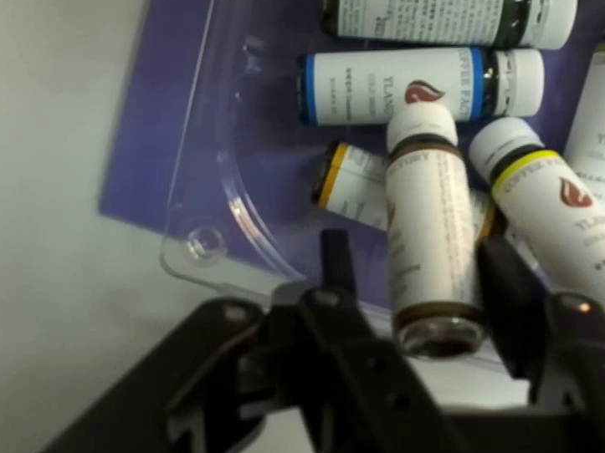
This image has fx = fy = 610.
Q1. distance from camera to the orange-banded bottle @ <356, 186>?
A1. The orange-banded bottle @ <356, 186> sits about 20.5 cm away.

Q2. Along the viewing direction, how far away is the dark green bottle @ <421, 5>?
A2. It's roughly 18.9 cm from the lens.

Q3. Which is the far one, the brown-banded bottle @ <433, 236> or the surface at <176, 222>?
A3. I'd go with the surface at <176, 222>.

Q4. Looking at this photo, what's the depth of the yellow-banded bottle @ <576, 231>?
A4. 17.0 cm.

